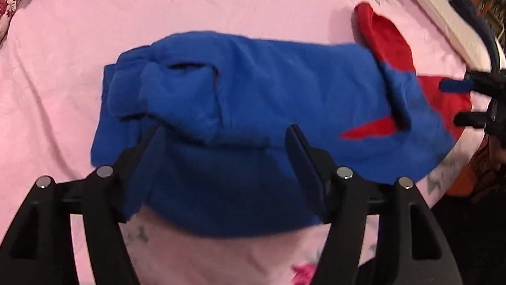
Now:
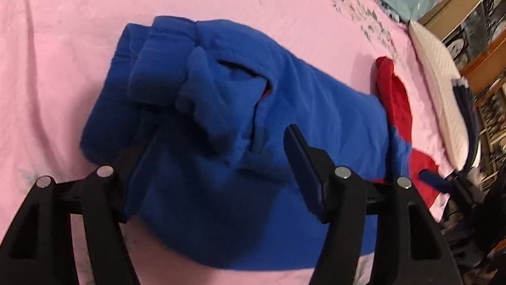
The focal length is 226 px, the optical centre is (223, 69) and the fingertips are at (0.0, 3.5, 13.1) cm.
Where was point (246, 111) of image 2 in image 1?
[205, 96]
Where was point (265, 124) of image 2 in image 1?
[229, 102]
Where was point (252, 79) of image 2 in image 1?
[198, 70]
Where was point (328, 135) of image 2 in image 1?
[302, 94]
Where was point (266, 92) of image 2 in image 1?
[218, 76]
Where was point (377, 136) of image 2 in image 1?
[365, 78]
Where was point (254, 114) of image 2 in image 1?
[216, 97]
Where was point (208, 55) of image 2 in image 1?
[161, 65]
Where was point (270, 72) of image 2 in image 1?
[214, 59]
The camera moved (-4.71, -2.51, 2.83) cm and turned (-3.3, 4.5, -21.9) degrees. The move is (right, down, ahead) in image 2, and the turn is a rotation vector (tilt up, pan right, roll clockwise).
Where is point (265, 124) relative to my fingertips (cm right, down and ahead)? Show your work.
Match in image 1: (229, 102)
Lens distortion: small
Corrected for the turn = (229, 102) rotated by (3.3, -4.5, 21.9) degrees = (201, 86)
Parallax in x = 201 - 265 = -64 px
Pixels from centre = 201 - 223 = -22 px
Depth = (focal length * move right - pixels from centre * move ahead) / parallax = (226 * (-4.71) - (-22) * 2.83) / (-64) = (-1064.46 - (-62.26)) / (-64) = -1002.2 / (-64) = 15.7 cm
Right of the camera = (x - centre x) * depth / focal length = (265 - 223) * 15.7 / 226 = 2.9 cm
Down from the camera = (y - centre y) * depth / focal length = (124 - 69) * 15.7 / 226 = 3.8 cm
Offset = (right, down, depth) - fingertips = (2.9, 3.8, 15.7) - (0.0, 3.5, 13.1) = (2.9, 0.3, 2.6) cm
Between the fingers? no
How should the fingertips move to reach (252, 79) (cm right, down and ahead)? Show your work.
Match in image 1: (198, 70)
Lens distortion: small
Corrected for the turn = (198, 70) rotated by (3.3, -4.5, 21.9) degrees = (184, 44)
Parallax in x = 184 - 252 = -68 px
Pixels from centre = 184 - 223 = -39 px
Depth = (focal length * move right - pixels from centre * move ahead) / parallax = (226 * (-4.71) - (-39) * 2.83) / (-68) = (-1064.46 - (-110.37)) / (-68) = -954.09 / (-68) = 14.0 cm
Right of the camera = (x - centre x) * depth / focal length = (252 - 223) * 14.0 / 226 = 1.8 cm
Down from the camera = (y - centre y) * depth / focal length = (79 - 69) * 14.0 / 226 = 0.6 cm
Offset = (right, down, depth) - fingertips = (1.8, 0.6, 14.0) - (0.0, 3.5, 13.1) = (1.8, -2.9, 0.9) cm
Between the fingers? no
